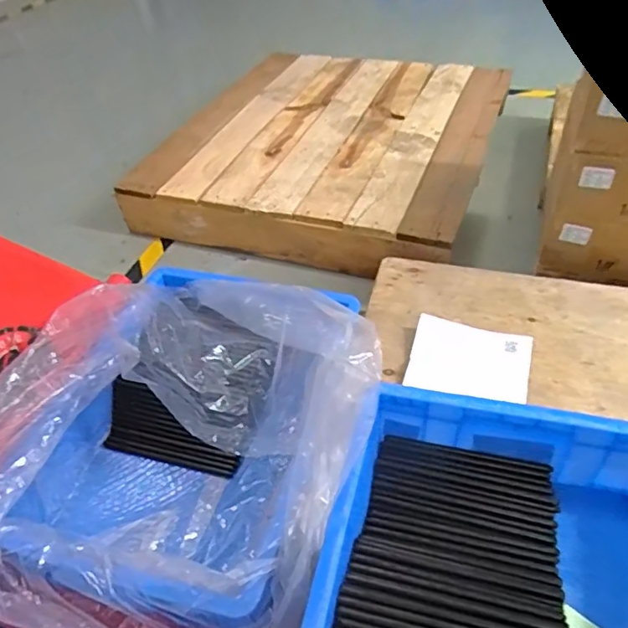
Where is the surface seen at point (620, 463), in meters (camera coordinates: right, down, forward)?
(0.309, 0.151, 0.559)

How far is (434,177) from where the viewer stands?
1.12 m

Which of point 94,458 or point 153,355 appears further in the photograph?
point 94,458

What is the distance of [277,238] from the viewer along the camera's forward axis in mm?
1105

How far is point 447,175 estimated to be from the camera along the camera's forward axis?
1.13 m

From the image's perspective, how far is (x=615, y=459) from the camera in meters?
0.56

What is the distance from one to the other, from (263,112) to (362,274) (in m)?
0.59

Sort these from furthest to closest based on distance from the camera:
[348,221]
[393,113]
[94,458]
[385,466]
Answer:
[393,113], [348,221], [94,458], [385,466]

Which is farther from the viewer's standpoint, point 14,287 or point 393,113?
point 393,113

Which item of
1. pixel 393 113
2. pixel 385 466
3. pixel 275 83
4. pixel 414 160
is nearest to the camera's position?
pixel 385 466

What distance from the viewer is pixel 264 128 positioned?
1327 mm

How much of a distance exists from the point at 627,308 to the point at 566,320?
95 mm

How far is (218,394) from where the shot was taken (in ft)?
2.06

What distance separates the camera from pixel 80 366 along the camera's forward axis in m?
0.66

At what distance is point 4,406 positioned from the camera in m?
0.58

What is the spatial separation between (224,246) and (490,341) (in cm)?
62.7

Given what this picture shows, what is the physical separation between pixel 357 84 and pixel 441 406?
3.880 feet

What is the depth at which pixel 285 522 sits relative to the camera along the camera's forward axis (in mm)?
505

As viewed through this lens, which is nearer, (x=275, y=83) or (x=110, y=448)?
(x=110, y=448)

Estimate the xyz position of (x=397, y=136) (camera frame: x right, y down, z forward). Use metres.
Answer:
(0.191, -0.406, 1.272)

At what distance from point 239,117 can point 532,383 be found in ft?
3.23

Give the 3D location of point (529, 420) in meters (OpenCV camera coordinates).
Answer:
(0.213, 0.105, 0.547)

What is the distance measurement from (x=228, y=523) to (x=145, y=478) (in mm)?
128
